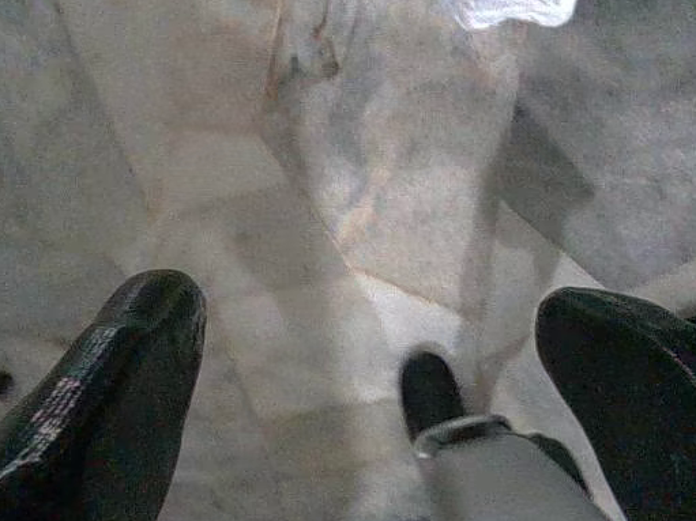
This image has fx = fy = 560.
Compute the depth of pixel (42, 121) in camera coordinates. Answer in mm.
813 millimeters
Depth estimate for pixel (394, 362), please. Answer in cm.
68.2 centimeters
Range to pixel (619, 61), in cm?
65.1 centimeters
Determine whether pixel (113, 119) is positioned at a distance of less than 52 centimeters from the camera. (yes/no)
no
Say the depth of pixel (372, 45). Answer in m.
0.706 meters
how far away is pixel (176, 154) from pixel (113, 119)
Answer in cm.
11.5 centimeters
